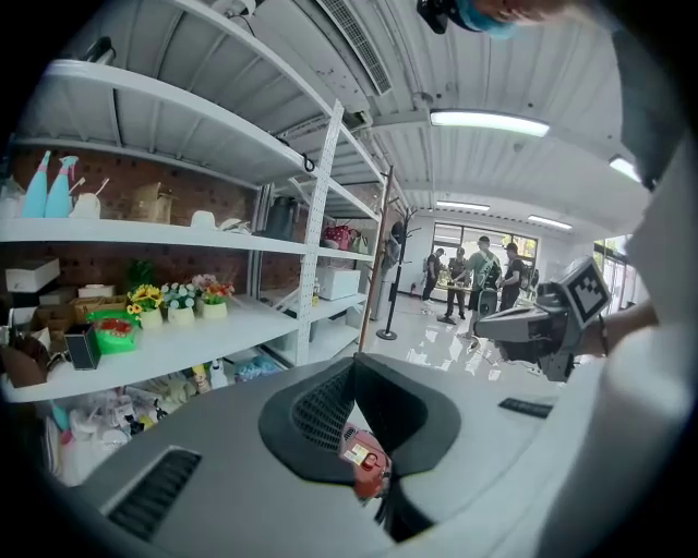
Measured in 3D, the distance from the surface at (461,178) to the surface at (290,135) is 3.25 m.
From the camera's viewpoint, the closer of the surface at (290,135) and the surface at (413,336) is the surface at (290,135).
The distance between the lens and the surface at (256,355) is 1.08 m.
Relative to the camera, the surface at (299,223) sits at a depth of 1.57 m.
As the crow flies, the surface at (413,336) to the surface at (256,355) is 2.05 m.
Of the surface at (461,178) and the surface at (401,263), the one sitting further away is the surface at (461,178).
The range from the camera to the surface at (220,203) is 0.90 m.
